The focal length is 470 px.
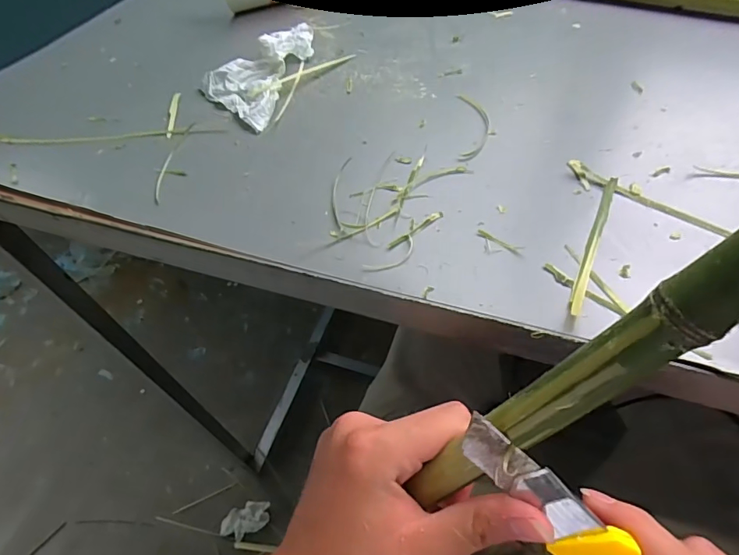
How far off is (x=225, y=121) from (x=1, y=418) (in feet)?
3.776

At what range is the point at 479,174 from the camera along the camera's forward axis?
30.5 centimetres

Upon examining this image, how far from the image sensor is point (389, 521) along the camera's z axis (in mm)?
201

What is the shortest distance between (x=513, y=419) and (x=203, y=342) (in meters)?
1.095

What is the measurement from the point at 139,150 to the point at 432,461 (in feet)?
0.959

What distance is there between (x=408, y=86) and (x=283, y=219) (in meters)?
0.164

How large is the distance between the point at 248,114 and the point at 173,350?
937mm

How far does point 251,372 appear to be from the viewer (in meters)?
1.128

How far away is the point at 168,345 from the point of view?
3.814 feet

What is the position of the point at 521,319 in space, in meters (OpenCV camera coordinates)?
(0.075, 0.021, 0.231)

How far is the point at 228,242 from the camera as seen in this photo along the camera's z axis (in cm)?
27.7

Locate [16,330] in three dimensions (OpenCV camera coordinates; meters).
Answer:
(-0.903, 0.135, 1.201)

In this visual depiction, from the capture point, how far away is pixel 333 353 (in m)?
1.118

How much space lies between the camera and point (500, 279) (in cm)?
25.2

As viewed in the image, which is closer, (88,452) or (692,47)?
(692,47)

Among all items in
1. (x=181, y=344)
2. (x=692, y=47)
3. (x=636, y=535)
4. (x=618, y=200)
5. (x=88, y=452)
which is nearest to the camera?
(x=636, y=535)

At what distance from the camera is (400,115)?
1.141 feet

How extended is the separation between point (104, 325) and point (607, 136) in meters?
0.521

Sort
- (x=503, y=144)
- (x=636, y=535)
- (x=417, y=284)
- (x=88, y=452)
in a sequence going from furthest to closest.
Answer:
(x=88, y=452)
(x=503, y=144)
(x=417, y=284)
(x=636, y=535)

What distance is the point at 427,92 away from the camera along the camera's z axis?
364mm

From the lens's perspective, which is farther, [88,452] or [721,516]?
[88,452]

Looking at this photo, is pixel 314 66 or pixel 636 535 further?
pixel 314 66

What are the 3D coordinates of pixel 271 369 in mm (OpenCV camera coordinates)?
(-234, 221, 1121)
